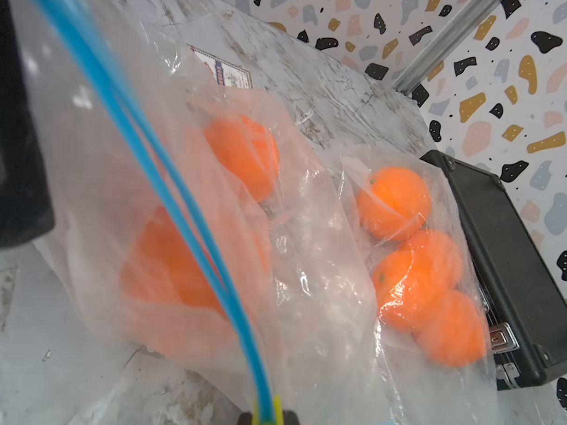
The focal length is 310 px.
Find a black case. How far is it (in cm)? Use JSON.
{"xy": [531, 319], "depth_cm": 36.6}
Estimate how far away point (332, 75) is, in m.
0.51
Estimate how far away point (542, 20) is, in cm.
51.8
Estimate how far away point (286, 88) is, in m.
0.42
